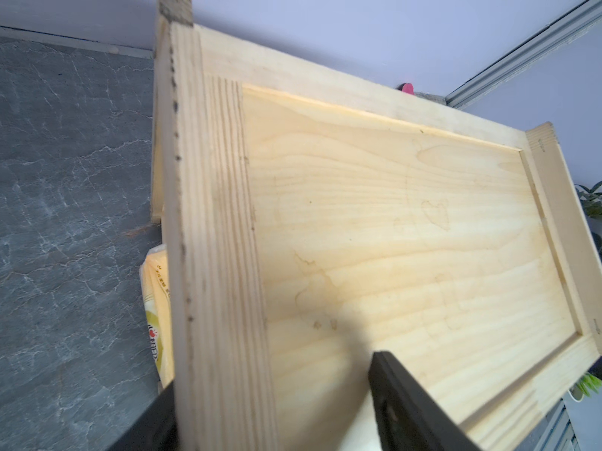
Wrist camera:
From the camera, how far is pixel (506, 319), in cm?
15.3

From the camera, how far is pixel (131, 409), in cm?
21.9

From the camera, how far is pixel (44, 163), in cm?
22.0

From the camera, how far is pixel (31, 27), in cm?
24.0

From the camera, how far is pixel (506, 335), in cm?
14.9

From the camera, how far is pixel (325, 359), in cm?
8.7

